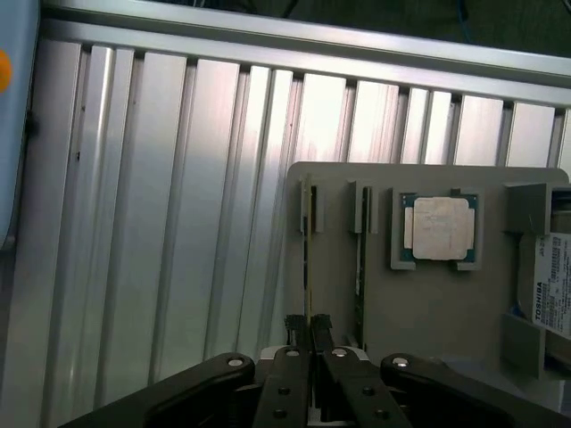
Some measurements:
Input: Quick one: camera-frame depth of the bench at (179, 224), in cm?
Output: Its depth is about 26.3cm.
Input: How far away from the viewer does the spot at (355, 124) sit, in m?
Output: Roughly 0.261m.
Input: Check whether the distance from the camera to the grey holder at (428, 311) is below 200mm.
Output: No
